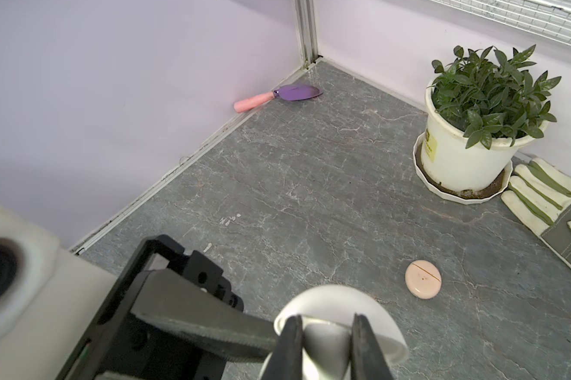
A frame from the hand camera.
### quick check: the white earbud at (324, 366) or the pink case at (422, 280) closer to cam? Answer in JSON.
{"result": "white earbud"}

